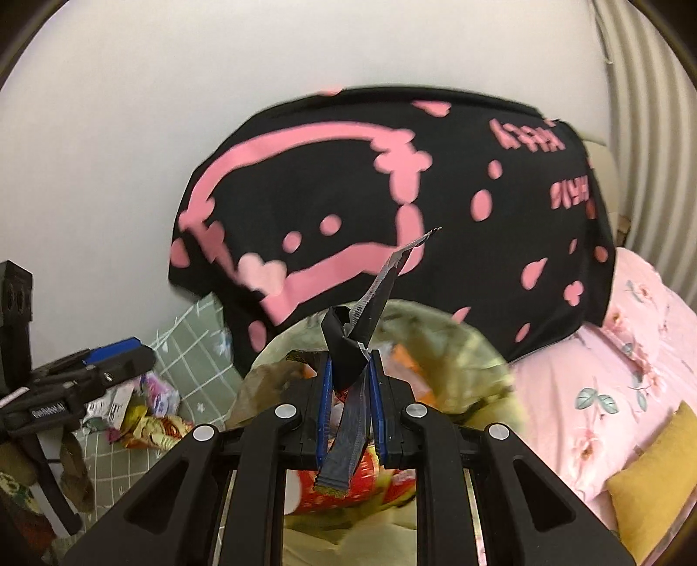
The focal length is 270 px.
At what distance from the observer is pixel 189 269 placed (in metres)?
0.333

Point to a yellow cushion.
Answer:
(654,479)

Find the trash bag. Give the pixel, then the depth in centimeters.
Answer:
(458, 348), 19.0 centimeters

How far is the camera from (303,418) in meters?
0.078

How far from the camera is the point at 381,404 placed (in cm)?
8.5

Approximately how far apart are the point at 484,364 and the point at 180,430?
35.1 cm

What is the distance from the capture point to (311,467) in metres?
0.066

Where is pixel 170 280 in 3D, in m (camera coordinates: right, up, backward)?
(-0.267, 0.018, -0.344)

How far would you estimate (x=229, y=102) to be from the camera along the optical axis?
26.4 cm

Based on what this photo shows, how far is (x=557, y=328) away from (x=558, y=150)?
1.415 feet

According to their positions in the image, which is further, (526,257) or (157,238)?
(526,257)

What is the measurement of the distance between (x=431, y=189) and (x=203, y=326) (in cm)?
31.8

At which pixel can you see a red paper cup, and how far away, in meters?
[366,483], 0.162 meters

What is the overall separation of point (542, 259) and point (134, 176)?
2.312 ft

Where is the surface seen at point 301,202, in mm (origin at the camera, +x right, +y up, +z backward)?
(-49, 94, -269)

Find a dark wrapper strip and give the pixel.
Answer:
(349,431)

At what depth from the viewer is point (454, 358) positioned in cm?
19.0

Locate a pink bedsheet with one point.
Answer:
(610, 370)

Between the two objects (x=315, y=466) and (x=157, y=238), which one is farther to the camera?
(x=157, y=238)

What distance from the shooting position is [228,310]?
352 mm

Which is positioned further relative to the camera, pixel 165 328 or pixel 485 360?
pixel 165 328

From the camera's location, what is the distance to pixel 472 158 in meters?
0.316
